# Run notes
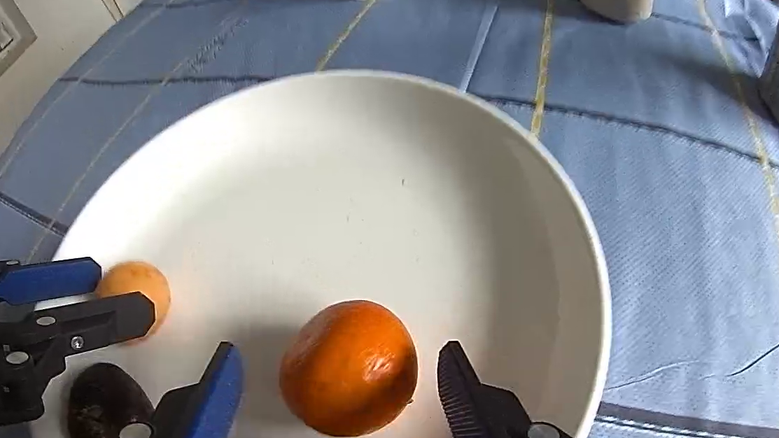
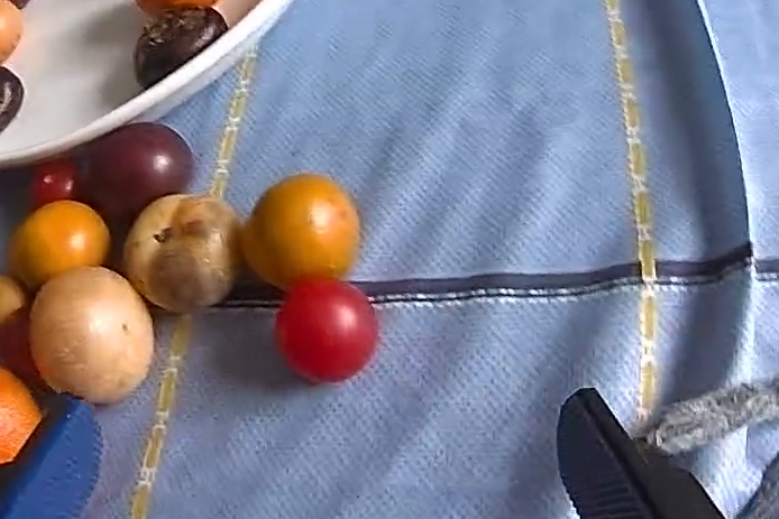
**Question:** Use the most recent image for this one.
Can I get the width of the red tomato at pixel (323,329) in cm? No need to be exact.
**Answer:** 3 centimeters

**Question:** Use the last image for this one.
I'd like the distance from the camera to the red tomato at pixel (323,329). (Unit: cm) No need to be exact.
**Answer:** 20 centimeters

